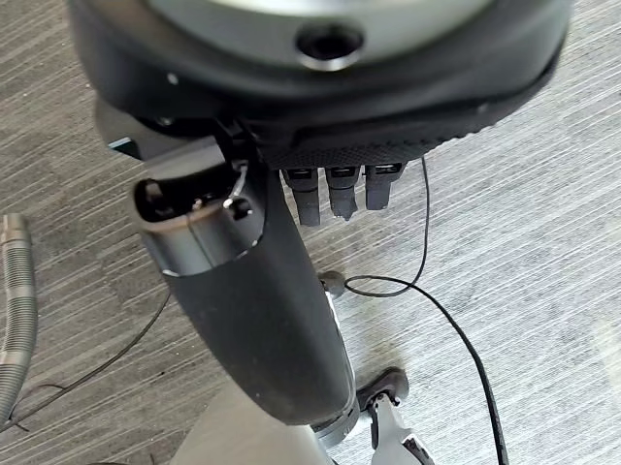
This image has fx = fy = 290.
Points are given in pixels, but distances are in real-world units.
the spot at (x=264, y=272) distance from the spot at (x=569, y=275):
29 in.
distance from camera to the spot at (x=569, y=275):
23 in.
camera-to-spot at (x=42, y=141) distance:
22 in.
